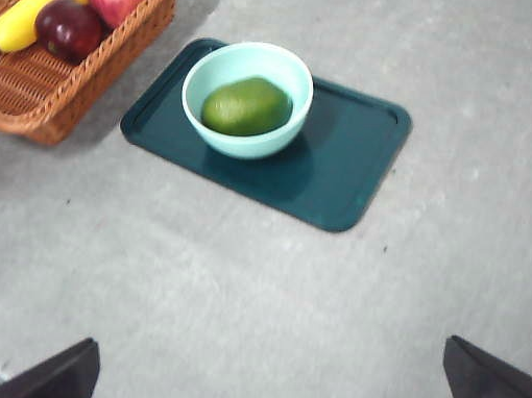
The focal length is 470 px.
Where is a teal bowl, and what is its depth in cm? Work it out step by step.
Pixel: (243, 64)
Edge pixels: (182, 100), (312, 100)
Apparent size = 312 - 182 = 130 px
Real size: about 11.7 cm
Depth = focal length * real size / apparent size = 470 * 11.7 / 130 = 42.3 cm
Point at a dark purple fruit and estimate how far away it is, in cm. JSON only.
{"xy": [70, 26], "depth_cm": 47.8}
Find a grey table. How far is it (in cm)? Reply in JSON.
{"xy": [243, 336], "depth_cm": 38.4}
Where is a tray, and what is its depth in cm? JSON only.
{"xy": [357, 158], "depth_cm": 45.9}
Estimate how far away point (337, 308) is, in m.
0.39
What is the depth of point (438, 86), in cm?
50.3
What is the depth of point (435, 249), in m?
0.41
